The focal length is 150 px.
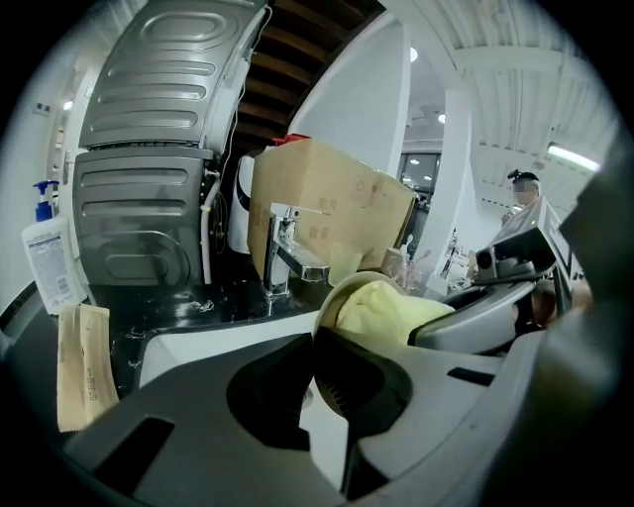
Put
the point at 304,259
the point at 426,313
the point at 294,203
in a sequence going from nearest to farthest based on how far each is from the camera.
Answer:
the point at 426,313 → the point at 304,259 → the point at 294,203

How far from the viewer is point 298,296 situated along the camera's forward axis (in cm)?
29.4

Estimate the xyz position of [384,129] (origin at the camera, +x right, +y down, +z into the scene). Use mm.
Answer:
(385, -707, 662)

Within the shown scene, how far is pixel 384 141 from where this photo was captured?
67.5cm

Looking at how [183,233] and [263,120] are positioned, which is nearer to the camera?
[183,233]

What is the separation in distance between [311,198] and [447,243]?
148.6 centimetres

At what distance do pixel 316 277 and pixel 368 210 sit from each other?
343 millimetres

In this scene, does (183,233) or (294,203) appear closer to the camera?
(294,203)

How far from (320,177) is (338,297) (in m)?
0.27

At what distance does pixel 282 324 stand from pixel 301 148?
1.144ft

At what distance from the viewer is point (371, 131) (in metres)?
0.73

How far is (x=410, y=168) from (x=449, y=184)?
4.10m

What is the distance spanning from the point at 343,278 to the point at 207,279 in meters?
0.49

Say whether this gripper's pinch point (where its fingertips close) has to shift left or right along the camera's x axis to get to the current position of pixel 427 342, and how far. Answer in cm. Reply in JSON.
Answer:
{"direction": "right", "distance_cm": 6.2}

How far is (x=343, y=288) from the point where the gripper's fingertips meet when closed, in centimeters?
3.0

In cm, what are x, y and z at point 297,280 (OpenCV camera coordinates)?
(-4.5, 6.5, 34.6)

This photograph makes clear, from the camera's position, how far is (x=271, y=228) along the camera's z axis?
0.798ft

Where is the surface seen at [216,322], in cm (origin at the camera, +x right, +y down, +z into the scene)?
(-14.7, 10.1, 18.3)

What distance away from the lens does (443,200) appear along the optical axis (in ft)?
3.59

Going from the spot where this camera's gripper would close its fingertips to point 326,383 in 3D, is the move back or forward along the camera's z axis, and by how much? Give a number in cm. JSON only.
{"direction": "back", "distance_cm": 2.4}

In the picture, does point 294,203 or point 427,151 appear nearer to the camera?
point 294,203

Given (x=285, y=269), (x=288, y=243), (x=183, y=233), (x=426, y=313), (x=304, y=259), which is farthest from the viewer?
(x=183, y=233)

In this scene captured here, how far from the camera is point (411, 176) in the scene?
4033 mm

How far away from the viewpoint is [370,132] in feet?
2.42

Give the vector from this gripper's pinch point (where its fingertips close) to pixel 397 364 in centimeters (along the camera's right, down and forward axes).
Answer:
(2.5, -0.8, -6.2)

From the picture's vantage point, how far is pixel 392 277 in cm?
40.0

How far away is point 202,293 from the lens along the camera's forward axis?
225mm
